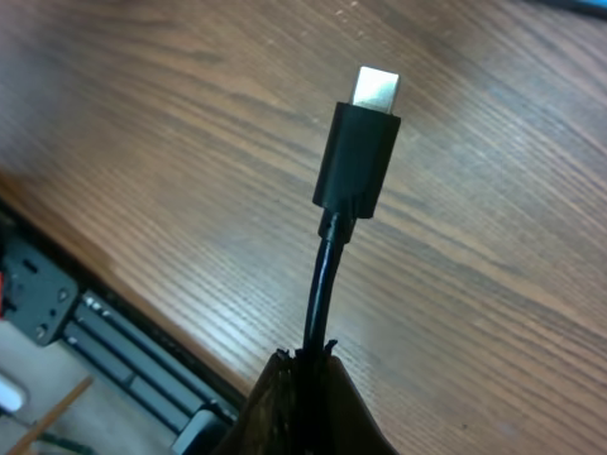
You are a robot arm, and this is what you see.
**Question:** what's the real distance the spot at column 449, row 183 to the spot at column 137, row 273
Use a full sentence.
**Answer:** Taking depth into account, the spot at column 449, row 183 and the spot at column 137, row 273 are 9.9in apart.

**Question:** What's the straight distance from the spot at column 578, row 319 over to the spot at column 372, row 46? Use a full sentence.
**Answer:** The actual distance between the spot at column 578, row 319 and the spot at column 372, row 46 is close to 8.9in.

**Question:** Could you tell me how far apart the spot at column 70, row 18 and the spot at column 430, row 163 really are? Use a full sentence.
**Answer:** The real-world distance between the spot at column 70, row 18 and the spot at column 430, row 163 is approximately 11.6in.

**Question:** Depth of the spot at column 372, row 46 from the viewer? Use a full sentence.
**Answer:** The spot at column 372, row 46 appears at a camera distance of 10.7in.

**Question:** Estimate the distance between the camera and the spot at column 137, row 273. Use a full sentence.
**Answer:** The estimated depth of the spot at column 137, row 273 from the camera is 13.3in.

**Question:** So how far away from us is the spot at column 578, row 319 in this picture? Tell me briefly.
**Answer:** The spot at column 578, row 319 sits 10.4in from the camera.

